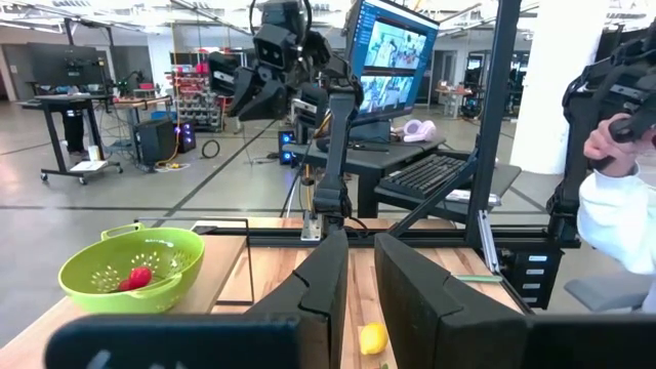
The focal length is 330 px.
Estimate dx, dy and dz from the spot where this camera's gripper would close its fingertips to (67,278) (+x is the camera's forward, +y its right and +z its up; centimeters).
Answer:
(29.1, -33.2, -9.1)

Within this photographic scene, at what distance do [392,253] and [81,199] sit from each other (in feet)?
11.355

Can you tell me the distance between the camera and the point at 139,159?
3.653 m

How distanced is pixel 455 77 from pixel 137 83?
13.673 ft

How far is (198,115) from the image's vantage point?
14.569ft

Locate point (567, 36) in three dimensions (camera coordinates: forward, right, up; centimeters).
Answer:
(300.5, 216.6, 138.8)

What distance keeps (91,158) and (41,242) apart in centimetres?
153.0

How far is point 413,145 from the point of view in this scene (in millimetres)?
1238

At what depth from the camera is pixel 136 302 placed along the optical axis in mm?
369

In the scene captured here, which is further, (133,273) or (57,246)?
(57,246)

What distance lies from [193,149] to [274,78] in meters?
4.034

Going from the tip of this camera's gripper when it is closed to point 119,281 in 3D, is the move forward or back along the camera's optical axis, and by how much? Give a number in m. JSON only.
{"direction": "forward", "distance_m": 0.347}

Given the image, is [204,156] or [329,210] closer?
[329,210]

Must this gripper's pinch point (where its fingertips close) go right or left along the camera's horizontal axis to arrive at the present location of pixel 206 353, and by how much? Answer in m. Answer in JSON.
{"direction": "left", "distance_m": 0.024}

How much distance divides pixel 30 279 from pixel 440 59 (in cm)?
456.7

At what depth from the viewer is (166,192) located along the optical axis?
297.1cm

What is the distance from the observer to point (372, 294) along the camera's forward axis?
561mm

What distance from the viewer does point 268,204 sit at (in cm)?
277.3

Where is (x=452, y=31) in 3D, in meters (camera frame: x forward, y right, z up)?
(4.108, 1.516, 1.953)

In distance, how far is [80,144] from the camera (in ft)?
11.807

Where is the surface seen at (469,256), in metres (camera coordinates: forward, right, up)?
(0.667, 0.281, -0.139)

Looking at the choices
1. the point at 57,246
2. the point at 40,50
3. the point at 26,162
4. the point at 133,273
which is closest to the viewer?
the point at 133,273

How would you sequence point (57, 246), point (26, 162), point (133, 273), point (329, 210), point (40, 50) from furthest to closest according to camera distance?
point (26, 162), point (40, 50), point (57, 246), point (329, 210), point (133, 273)

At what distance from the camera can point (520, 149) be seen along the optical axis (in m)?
3.503

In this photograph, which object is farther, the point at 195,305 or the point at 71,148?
the point at 71,148

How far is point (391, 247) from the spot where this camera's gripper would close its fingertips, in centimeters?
1.9

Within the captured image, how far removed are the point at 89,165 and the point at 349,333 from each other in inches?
148.09
